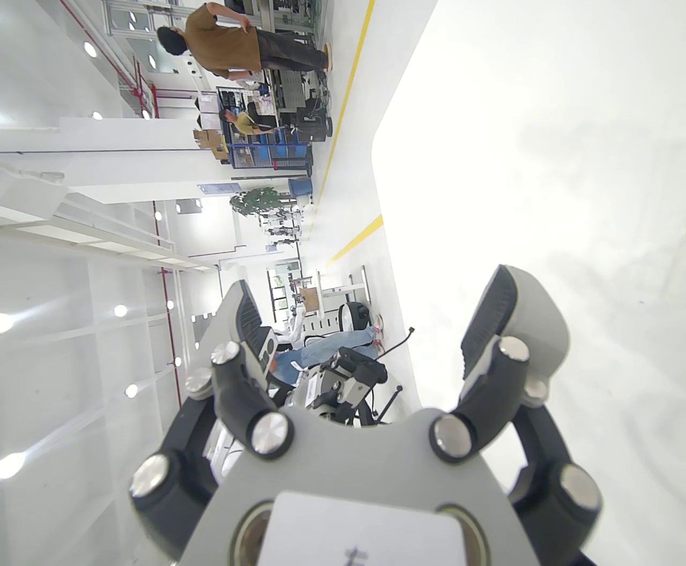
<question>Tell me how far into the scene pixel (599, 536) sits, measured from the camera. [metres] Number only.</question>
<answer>0.19</answer>
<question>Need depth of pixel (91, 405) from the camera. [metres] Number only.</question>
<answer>3.47</answer>
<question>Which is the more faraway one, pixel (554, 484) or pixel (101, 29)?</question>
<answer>pixel (101, 29)</answer>
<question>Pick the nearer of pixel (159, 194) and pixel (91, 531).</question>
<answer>pixel (91, 531)</answer>
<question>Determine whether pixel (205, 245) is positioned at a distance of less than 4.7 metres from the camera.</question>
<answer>No.</answer>
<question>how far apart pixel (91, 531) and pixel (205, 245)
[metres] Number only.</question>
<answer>5.09</answer>
